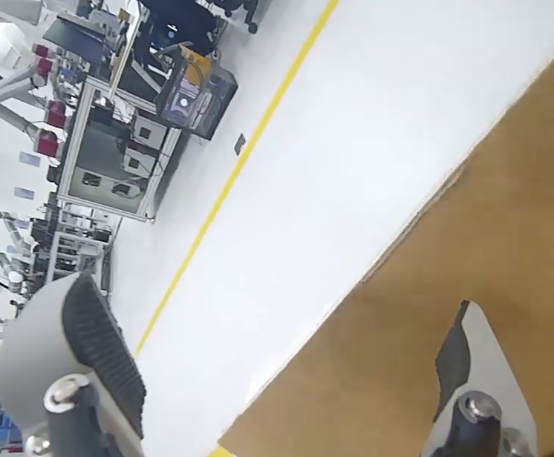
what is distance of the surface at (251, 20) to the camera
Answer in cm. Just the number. 256
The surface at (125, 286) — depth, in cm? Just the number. 384
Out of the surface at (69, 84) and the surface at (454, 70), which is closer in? surface at (454, 70)
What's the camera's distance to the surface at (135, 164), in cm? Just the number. 321
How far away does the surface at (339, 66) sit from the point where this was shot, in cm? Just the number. 171
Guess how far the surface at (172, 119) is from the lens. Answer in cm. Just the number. 268
